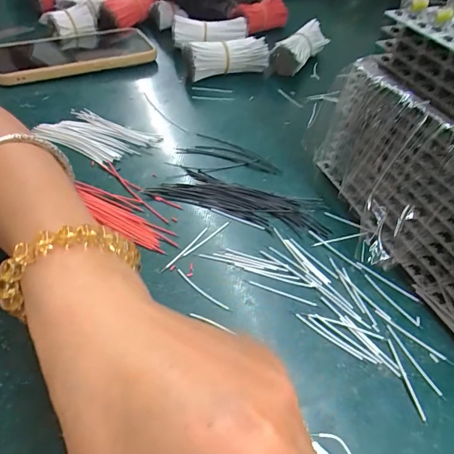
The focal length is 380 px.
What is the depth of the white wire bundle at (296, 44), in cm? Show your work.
Edges: (269, 70), (320, 24)
Actual size ≈ 8.0 cm
Size in pixels = √((320 - 269)² + (70 - 24)²) = 69 px
Distance = focal length · actual size / size in pixels = 380 · 8.0 / 69 = 44.1 cm
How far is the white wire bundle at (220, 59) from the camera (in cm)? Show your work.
Edges: (186, 63), (269, 51)
Actual size ≈ 9.1 cm
Size in pixels = √((269 - 186)² + (63 - 51)²) = 84 px
Distance = focal length · actual size / size in pixels = 380 · 9.1 / 84 = 41.2 cm
